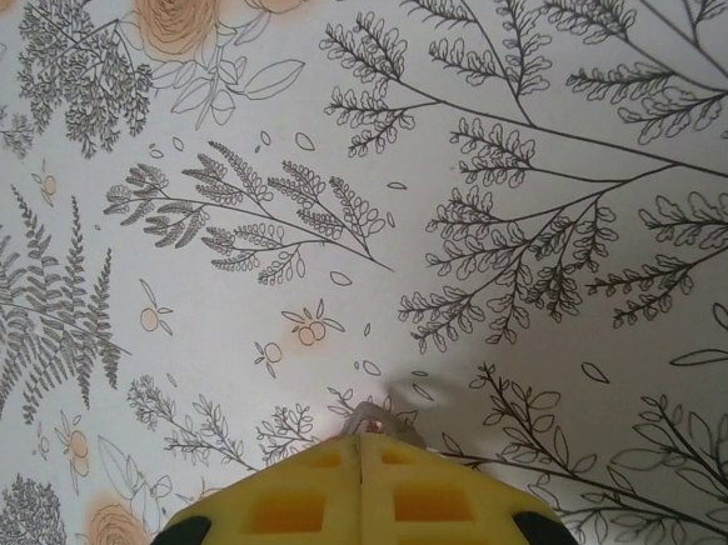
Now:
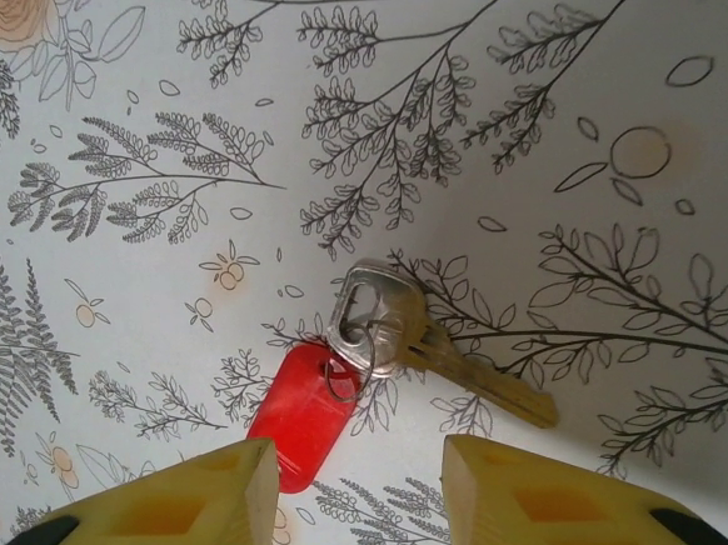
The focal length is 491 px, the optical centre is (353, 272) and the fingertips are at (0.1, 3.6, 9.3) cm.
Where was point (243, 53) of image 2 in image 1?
[390, 135]
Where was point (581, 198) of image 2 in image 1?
[696, 378]
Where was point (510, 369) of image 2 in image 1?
[573, 515]
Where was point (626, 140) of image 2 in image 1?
out of view
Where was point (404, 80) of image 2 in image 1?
[546, 212]
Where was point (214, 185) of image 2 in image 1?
[321, 244]
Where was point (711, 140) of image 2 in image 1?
out of view
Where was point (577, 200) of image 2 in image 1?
[691, 379]
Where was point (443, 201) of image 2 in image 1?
[551, 335]
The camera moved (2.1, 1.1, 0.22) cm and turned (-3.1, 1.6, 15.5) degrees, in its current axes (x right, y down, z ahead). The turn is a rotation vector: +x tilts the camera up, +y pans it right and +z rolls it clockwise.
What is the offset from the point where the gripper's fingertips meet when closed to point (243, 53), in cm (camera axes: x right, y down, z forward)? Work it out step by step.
Same point in image 1: (390, 135)
Lens distortion: small
Corrected for the turn = (390, 135) rotated by (3.1, -1.6, -15.5) degrees = (335, 103)
Shift in x = 335 - 243 = 92 px
Pixels from centre = 335 - 353 = -18 px
Depth = (focal length × move right - pixels from centre × move ahead) / shift = (491 × 2.1 - (-18) × 0.22) / 92 = (1031.1 - (-3.96)) / 92 = 1035.06 / 92 = 11.3 cm
Right of the camera = (x - centre x) × depth / focal length = (243 - 353) × 11.3 / 491 = -2.5 cm
Down from the camera = (y - centre y) × depth / focal length = (53 - 272) × 11.3 / 491 = -5.0 cm
Offset = (right, down, depth) - fingertips = (-2.5, -5.0, 11.3) - (0.1, 3.6, 9.3) = (-2.6, -8.6, 2.0) cm
Would closing now pinch that exact spot? no
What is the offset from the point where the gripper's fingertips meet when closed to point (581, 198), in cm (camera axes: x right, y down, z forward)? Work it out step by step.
Same point in image 1: (696, 378)
Lens distortion: small
Corrected for the turn = (696, 378) rotated by (3.1, -1.6, -15.5) degrees = (686, 258)
Shift in x = 686 - 581 = 105 px
Pixels from centre = 686 - 353 = 333 px
Depth = (focal length × move right - pixels from centre × move ahead) / shift = (491 × 2.1 - 333 × 0.22) / 105 = (1031.1 - 73.26) / 105 = 957.84 / 105 = 9.1 cm
Right of the camera = (x - centre x) × depth / focal length = (581 - 353) × 9.1 / 491 = 4.2 cm
Down from the camera = (y - centre y) × depth / focal length = (198 - 272) × 9.1 / 491 = -1.4 cm
Offset = (right, down, depth) - fingertips = (4.2, -1.4, 9.1) - (0.1, 3.6, 9.3) = (4.1, -5.0, -0.2) cm
Would closing now pinch that exact spot? no
